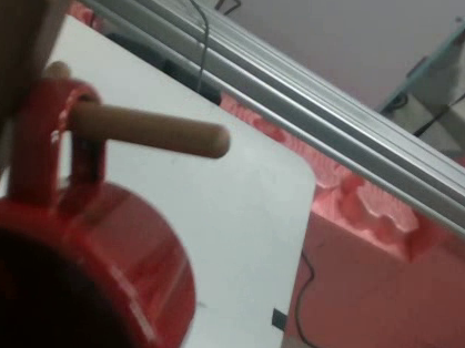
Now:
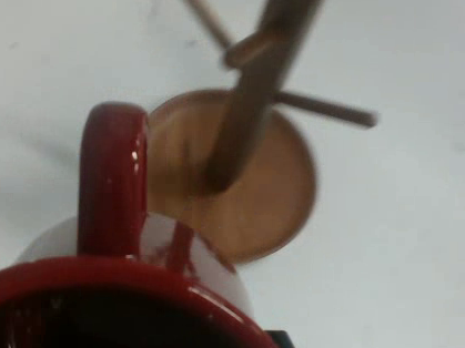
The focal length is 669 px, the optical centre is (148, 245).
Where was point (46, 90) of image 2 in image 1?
out of view
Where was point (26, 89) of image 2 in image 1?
out of view
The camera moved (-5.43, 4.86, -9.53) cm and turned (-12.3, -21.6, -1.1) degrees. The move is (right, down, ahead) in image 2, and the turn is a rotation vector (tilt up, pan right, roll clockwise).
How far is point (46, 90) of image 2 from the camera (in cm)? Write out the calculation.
In image 1: out of view, so can't triangulate
Depth by eye ≈ 54.1 cm
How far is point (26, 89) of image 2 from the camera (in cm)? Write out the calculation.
In image 1: out of view, so can't triangulate
Depth by eye ≈ 53.9 cm
